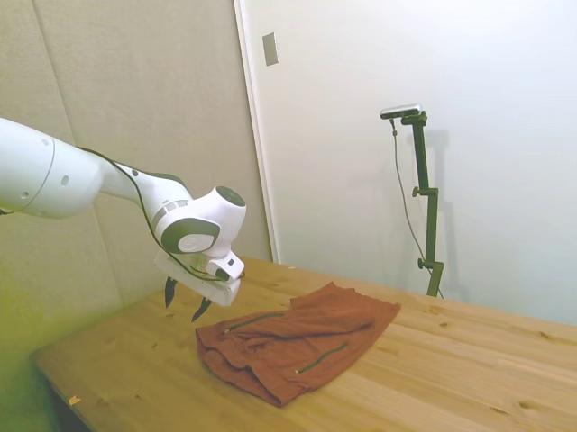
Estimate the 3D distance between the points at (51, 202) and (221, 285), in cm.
39.5
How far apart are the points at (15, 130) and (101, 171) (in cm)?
11.8
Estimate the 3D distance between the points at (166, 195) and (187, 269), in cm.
19.5
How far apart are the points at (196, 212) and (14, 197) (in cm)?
27.3
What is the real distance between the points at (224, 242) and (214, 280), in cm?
11.0
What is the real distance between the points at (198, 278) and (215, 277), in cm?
4.9
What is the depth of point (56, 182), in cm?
45.1
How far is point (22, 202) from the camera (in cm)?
44.1
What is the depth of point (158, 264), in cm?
79.5
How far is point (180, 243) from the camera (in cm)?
63.9
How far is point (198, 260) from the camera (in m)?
0.73
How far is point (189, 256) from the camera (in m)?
0.74
